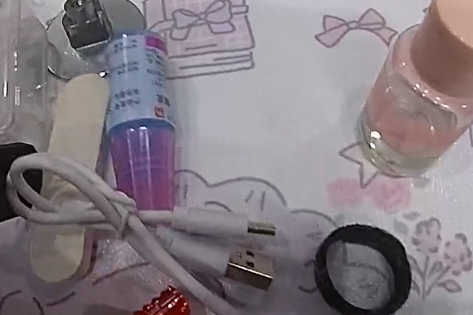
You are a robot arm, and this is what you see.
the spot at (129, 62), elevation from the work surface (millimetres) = 19
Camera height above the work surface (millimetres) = 123
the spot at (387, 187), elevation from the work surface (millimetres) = 0
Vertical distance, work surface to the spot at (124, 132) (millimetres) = 17
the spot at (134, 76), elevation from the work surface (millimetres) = 19
